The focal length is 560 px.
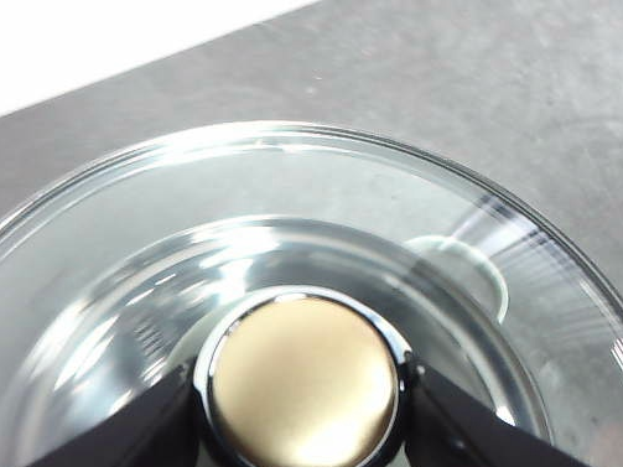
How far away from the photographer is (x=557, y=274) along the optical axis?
0.202 metres

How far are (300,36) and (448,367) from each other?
533 millimetres

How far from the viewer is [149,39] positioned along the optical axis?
0.604 meters

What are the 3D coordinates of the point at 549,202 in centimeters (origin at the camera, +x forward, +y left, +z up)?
(52.0, -21.6, 2.8)

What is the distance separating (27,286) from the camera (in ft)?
0.597

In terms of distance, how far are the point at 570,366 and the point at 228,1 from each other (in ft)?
1.643

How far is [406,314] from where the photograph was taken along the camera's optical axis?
0.207 m

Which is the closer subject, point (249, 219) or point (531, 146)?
point (249, 219)

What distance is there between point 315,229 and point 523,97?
1.564 feet

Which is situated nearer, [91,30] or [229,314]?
[229,314]

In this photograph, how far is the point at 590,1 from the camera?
73.2 cm

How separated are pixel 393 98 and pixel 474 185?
0.408 metres

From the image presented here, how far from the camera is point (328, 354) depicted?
0.108 m

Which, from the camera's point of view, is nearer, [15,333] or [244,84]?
[15,333]

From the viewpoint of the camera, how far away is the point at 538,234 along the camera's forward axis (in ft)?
0.665

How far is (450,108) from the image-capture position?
0.593 m

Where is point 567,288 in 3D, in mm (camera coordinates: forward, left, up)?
(202, -91, -19)

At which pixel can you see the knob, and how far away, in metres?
[304,388], 0.105 metres
